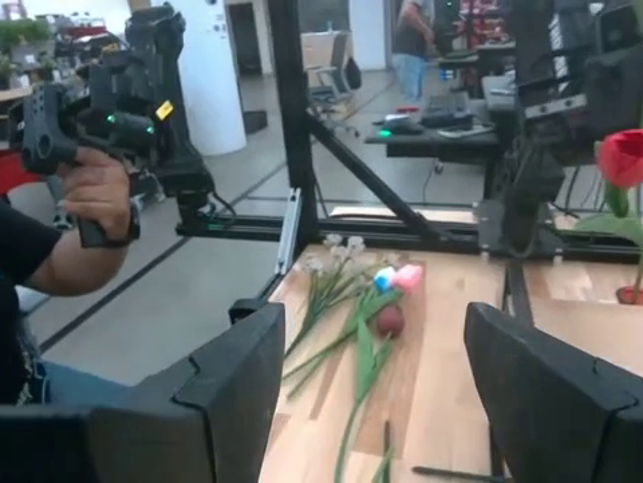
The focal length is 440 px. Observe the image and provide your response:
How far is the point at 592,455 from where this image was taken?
6.1 cm

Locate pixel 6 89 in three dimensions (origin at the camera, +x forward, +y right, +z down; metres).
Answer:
(2.939, -2.099, -1.012)

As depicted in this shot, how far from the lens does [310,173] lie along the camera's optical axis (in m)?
0.737

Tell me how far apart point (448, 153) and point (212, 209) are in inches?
25.20

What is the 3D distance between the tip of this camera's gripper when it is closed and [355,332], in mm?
453

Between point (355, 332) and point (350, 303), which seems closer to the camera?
point (355, 332)

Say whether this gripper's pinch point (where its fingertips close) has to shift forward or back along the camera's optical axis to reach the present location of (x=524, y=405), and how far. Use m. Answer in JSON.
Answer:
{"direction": "back", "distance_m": 0.031}

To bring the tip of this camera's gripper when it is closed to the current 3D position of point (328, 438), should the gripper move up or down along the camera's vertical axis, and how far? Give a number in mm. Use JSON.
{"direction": "down", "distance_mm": 170}

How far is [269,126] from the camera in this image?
220.35 inches

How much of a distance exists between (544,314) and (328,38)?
508.5 cm

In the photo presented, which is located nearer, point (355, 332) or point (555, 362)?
point (555, 362)

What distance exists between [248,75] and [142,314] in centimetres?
406.5

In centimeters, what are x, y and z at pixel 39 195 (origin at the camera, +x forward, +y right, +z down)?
(344.1, -220.0, -36.1)

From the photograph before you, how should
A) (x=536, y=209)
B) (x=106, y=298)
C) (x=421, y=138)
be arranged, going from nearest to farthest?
(x=536, y=209) → (x=421, y=138) → (x=106, y=298)

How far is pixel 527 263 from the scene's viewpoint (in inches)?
26.32

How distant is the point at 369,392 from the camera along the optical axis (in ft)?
1.526

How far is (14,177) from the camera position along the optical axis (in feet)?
9.197

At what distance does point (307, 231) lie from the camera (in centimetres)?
78.0

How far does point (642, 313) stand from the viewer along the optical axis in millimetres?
311

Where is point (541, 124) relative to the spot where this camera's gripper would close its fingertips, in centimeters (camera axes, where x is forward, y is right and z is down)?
(27.2, 18.3, -12.4)

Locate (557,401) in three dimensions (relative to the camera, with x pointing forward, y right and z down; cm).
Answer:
(6.8, 3.8, 2.6)

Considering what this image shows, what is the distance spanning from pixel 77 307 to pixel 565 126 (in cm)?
244.5

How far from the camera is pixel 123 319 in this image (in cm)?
213.0

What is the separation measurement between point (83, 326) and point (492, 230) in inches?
80.49

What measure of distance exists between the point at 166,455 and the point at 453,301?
1.936ft

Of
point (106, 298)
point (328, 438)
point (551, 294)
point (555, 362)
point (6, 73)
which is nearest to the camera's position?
point (555, 362)

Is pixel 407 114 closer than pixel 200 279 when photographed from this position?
Yes
